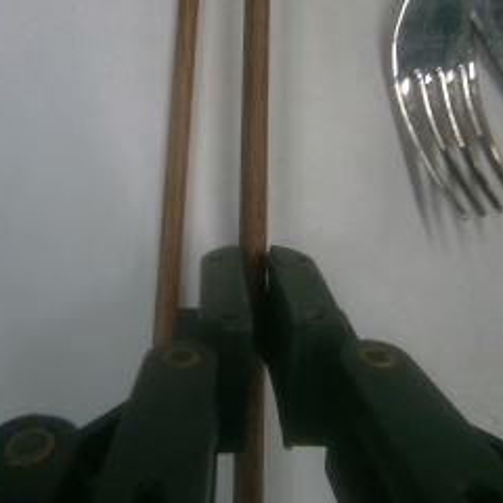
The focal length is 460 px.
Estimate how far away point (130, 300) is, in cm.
12.3
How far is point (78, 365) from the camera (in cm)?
12.3
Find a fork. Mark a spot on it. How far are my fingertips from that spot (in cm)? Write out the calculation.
Where the fingertips would meet: at (249, 278), depth ≈ 11.2 cm
Fork: at (434, 68), depth ≈ 12.5 cm
Forward = object depth − fingertip depth = 12.5 − 11.2 = 1.3 cm
Right of the fingertips ≈ 5.2 cm
Down from the fingertips ≈ -5.7 cm
Total distance = √(forward² + right² + down²) = √(1.3² + 5.2² + (-5.7)²) = 7.8 cm
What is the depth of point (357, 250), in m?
0.125
